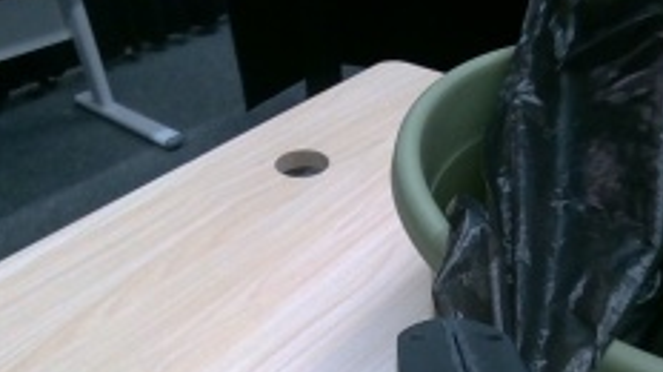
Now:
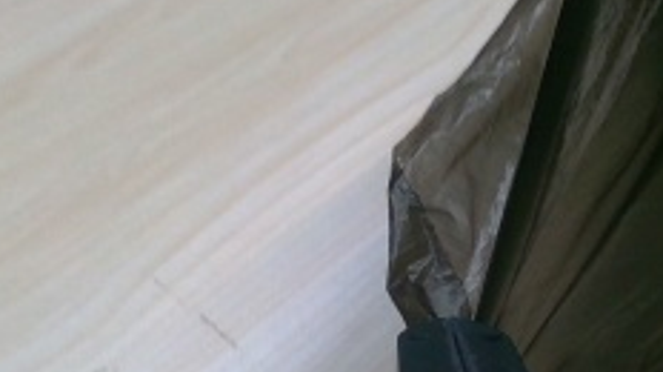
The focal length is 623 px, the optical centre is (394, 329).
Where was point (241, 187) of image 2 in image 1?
out of view
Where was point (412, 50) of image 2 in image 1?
[341, 283]
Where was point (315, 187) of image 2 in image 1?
out of view
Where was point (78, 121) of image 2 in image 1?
[109, 352]
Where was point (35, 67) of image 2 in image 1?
[78, 316]
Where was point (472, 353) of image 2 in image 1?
on the gripper
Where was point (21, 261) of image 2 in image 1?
out of view
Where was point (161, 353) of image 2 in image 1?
out of view
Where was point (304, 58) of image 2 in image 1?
[266, 296]
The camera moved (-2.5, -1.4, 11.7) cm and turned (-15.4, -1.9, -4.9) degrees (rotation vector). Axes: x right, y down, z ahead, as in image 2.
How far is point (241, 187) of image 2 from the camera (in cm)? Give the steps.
In image 1: out of view, so can't triangulate
Depth: about 26.3 cm
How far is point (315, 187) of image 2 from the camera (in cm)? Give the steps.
In image 1: out of view, so can't triangulate
Depth: about 26.5 cm
